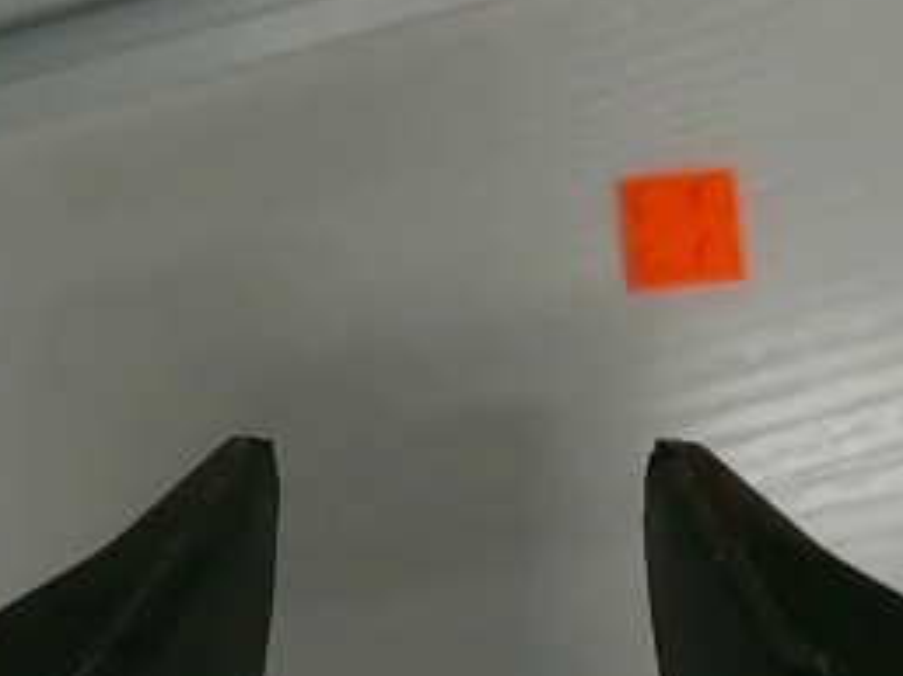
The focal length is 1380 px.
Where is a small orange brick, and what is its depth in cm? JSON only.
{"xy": [680, 215], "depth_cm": 19.4}
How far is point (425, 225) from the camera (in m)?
0.195
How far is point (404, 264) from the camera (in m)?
0.195
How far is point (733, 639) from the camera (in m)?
0.100
